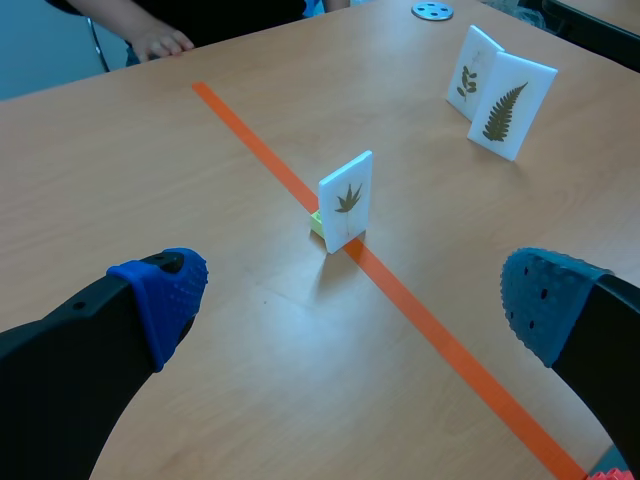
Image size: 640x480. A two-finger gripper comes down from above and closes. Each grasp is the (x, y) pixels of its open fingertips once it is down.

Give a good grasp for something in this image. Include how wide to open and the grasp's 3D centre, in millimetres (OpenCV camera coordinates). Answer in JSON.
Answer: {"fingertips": [[305, 213], [377, 178]], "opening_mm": 77, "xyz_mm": [17, -45, 334]}

